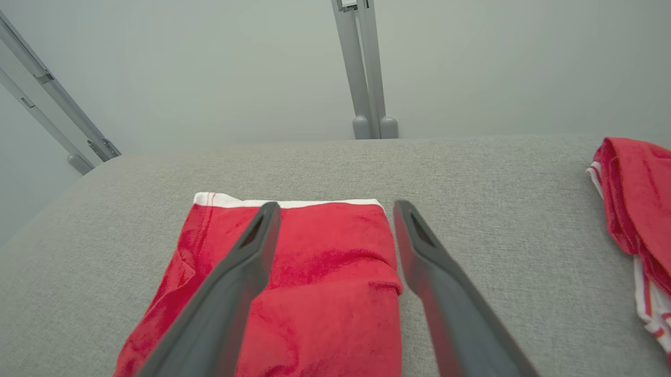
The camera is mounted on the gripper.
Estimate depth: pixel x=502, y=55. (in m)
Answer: 0.528 meters
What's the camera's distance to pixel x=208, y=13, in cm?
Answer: 62.2 centimeters
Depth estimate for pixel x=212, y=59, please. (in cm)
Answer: 70.1 centimeters
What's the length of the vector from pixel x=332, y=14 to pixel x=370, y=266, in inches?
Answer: 21.1 inches
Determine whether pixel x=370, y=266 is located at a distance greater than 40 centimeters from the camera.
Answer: no
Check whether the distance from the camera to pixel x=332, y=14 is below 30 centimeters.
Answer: no
